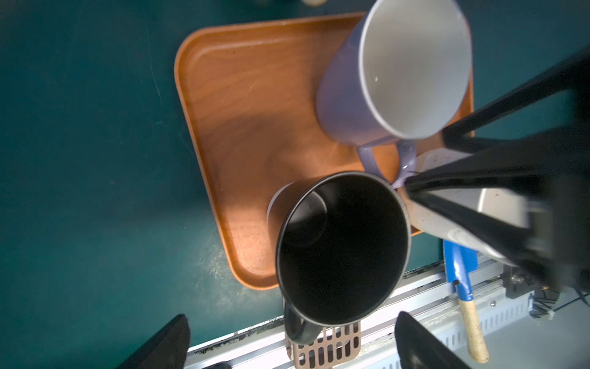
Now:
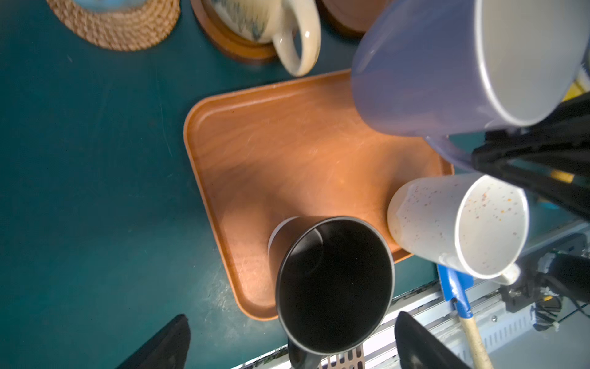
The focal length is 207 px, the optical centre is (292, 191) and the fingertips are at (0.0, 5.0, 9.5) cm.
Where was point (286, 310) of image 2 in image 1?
[286, 277]
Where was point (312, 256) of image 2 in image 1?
[314, 226]
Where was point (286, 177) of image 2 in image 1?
[291, 137]
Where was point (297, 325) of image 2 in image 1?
[299, 294]
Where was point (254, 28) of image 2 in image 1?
out of view
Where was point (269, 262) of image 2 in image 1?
[268, 228]
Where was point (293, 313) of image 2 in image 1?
[294, 282]
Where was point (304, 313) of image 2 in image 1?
[305, 283]
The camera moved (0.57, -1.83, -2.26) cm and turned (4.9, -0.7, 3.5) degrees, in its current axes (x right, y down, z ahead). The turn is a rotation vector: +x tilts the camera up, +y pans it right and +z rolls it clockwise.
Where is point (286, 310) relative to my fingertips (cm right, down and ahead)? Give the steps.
Same point in image 1: (286, 277)
Lens distortion: small, but non-square pixels can throw off triangulation
Estimated depth ≈ 14.5 cm
Right of the camera ≈ -0.4 cm
Down from the camera ≈ 7.8 cm
From the fingertips = (right, down, depth) − fingertips = (-0.4, 7.8, 14.5) − (0.0, 5.0, 9.5) = (-0.4, 2.8, 5.0) cm
Would the fingertips close on that exact spot? no
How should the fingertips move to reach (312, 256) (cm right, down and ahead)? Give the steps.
Same point in image 1: (314, 226)
Lens distortion: small, but non-square pixels can throw off triangulation
Estimated depth ≈ 23.1 cm
Right of the camera ≈ 2.2 cm
Down from the camera ≈ 6.8 cm
From the fingertips = (right, down, depth) − fingertips = (2.2, 6.8, 23.1) − (0.0, 5.0, 9.5) = (2.2, 1.8, 13.6) cm
Would the fingertips close on that exact spot? no
